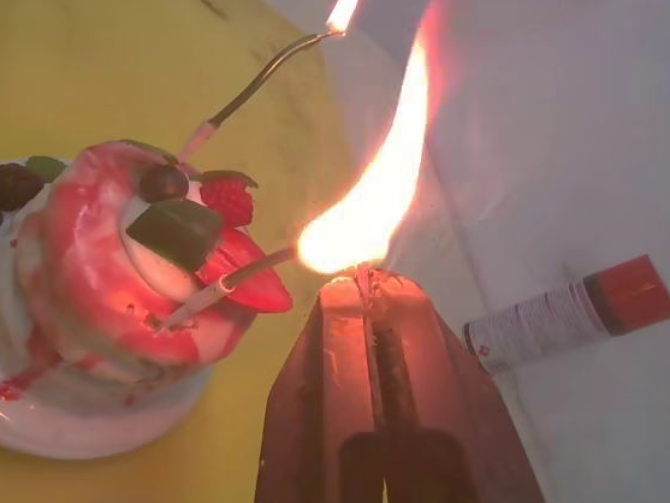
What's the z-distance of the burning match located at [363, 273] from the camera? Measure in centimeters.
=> 9.5 centimeters
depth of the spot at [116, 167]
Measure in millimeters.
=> 151 millimeters
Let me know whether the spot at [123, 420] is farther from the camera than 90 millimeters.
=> yep
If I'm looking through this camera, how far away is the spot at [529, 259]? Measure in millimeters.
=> 620 millimeters
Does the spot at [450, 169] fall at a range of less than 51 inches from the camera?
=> yep
